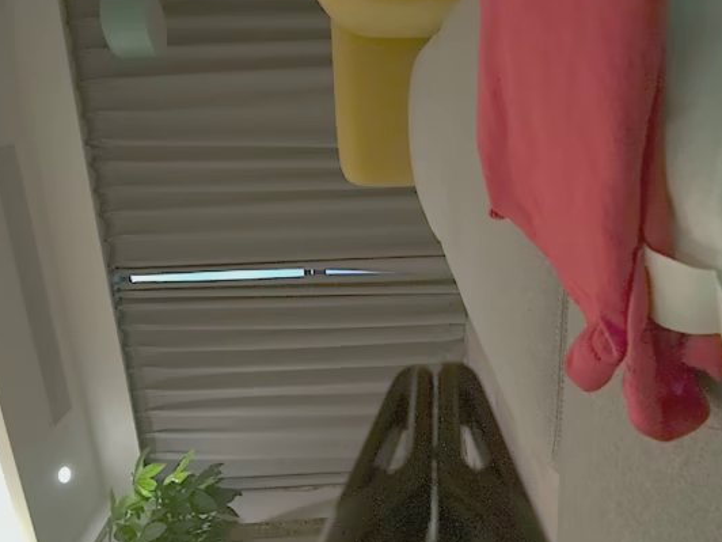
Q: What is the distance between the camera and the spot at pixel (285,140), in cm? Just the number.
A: 371.7
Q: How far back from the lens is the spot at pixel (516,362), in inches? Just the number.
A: 26.5
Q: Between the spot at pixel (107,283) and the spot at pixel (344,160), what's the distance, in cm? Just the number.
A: 175.6
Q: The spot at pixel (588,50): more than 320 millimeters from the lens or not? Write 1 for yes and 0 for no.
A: 0
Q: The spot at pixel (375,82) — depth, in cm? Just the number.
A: 273.8
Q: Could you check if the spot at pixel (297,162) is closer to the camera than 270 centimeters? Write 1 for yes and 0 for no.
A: 0
